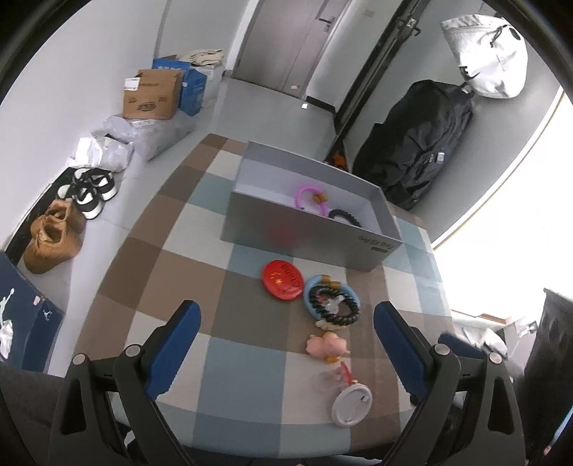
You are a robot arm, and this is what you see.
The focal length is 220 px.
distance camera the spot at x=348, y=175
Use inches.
10

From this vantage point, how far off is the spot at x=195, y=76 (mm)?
876

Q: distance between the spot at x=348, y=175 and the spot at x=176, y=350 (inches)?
10

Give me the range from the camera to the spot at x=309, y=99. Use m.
2.03

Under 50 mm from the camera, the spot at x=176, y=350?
No.

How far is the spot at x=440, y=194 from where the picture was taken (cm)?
46

